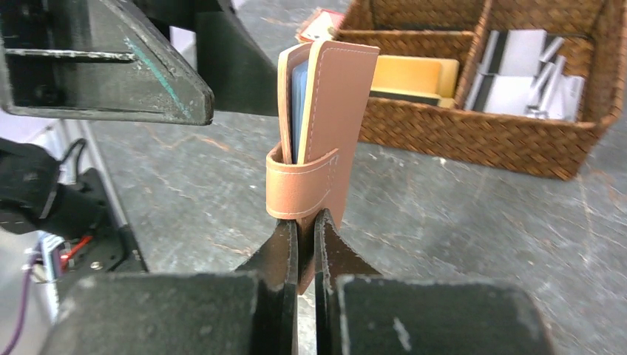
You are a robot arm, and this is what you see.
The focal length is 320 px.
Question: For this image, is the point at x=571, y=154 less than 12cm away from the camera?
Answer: No

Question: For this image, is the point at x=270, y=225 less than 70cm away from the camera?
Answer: Yes

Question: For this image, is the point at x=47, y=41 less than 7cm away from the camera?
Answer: No

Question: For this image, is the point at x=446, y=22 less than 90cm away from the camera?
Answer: Yes

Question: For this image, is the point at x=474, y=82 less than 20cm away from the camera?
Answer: No

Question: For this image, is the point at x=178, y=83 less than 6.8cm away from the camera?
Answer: No

